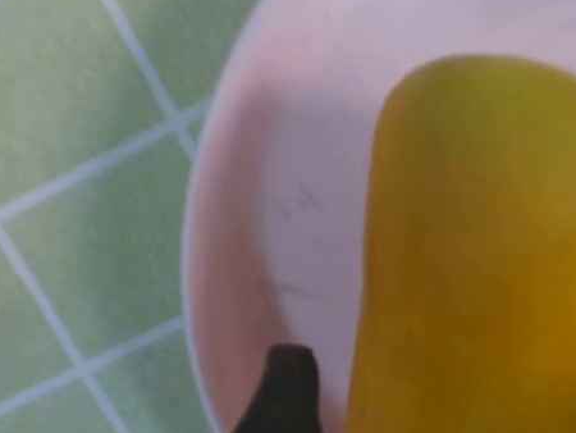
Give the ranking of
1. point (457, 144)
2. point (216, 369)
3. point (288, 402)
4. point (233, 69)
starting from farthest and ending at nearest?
point (216, 369), point (233, 69), point (457, 144), point (288, 402)

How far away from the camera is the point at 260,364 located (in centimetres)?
17.8

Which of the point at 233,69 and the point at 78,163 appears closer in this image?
the point at 233,69

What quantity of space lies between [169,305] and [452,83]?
8.9cm

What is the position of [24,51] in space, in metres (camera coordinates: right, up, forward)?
(-0.058, 0.036, 0.171)

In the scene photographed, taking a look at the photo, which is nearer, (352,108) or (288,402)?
(288,402)

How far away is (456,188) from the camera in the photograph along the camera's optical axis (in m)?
0.121

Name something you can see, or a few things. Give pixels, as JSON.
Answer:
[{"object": "mango", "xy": [506, 310]}]

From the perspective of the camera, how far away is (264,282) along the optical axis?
0.176 meters

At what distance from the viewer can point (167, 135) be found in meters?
0.174

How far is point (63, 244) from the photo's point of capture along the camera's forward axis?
181 mm

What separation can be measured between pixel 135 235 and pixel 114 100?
3.1 cm

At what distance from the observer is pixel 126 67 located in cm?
17.1

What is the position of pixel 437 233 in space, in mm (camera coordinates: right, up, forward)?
(23, -3, 122)

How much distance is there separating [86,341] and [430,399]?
0.313ft

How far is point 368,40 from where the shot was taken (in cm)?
16.4

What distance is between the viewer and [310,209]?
0.173 meters
